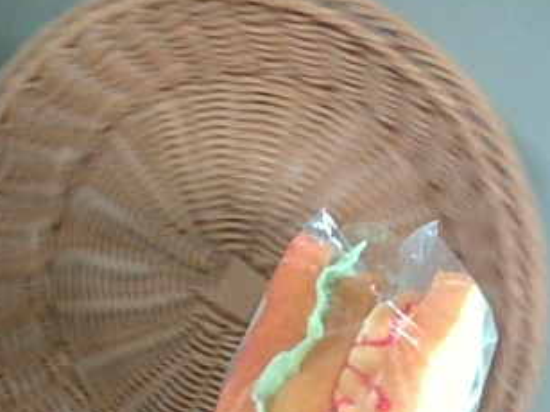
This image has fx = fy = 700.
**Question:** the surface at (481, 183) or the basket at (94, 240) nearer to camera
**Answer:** The surface at (481, 183) is nearer.

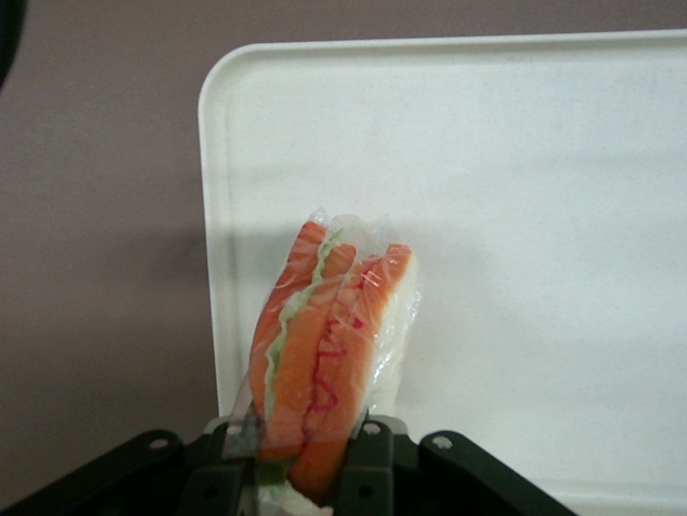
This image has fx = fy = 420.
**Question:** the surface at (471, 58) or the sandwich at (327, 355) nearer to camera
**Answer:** The sandwich at (327, 355) is nearer.

